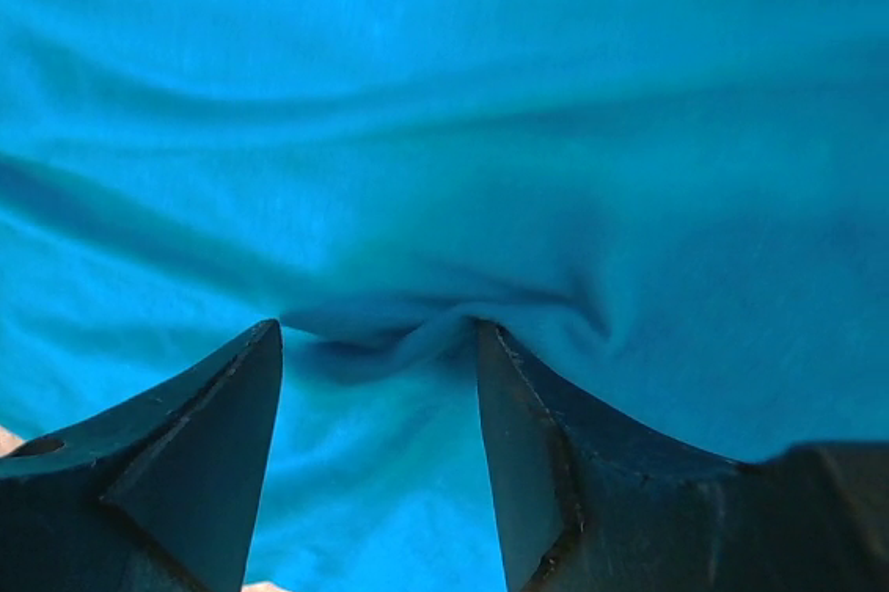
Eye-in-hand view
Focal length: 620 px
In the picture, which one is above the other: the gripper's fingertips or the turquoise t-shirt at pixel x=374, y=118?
The turquoise t-shirt at pixel x=374, y=118.

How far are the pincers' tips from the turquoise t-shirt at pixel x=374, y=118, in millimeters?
Roughly 51 mm.

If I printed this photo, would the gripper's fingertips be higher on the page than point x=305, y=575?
Yes.

